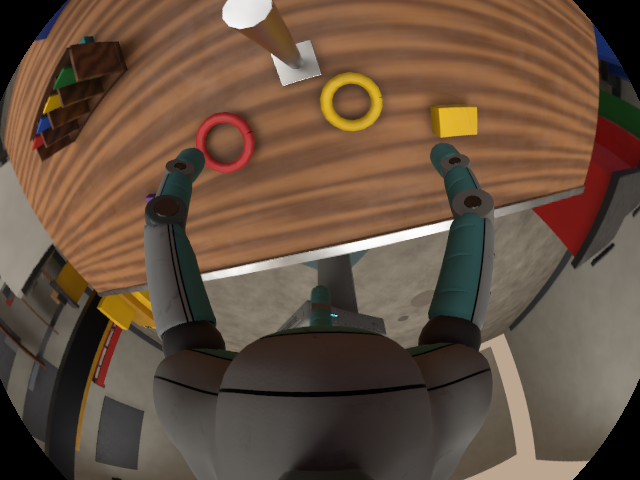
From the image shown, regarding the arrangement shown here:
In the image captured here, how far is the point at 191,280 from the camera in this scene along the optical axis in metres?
0.065

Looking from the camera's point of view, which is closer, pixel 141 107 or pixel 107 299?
pixel 141 107

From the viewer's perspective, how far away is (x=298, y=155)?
0.324 m

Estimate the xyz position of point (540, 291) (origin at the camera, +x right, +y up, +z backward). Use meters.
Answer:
(4.695, -1.097, -2.592)

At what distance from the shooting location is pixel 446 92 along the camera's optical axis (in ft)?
0.786

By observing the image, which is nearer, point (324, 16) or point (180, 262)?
point (180, 262)

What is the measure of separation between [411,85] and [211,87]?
0.310 m

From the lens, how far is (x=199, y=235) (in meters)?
0.431

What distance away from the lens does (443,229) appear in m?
0.417

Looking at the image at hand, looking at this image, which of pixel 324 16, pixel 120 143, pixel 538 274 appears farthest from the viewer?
pixel 538 274

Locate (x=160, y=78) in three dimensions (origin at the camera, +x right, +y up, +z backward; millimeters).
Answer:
(-268, 271, -204)

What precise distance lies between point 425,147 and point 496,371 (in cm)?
818.6

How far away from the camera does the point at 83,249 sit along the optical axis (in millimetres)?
459

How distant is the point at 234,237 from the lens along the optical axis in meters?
0.437

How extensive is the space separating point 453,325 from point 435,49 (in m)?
0.376

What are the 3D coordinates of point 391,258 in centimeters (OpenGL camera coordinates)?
(61.2, -15.8, -172.3)

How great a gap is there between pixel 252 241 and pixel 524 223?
2530 millimetres

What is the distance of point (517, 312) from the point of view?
3.139 meters

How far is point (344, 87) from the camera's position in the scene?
251mm

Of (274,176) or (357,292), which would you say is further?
(357,292)

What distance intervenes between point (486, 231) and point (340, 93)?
0.288 m

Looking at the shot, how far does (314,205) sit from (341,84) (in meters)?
0.219

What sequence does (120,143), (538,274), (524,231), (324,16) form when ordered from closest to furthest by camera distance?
(324,16), (120,143), (524,231), (538,274)
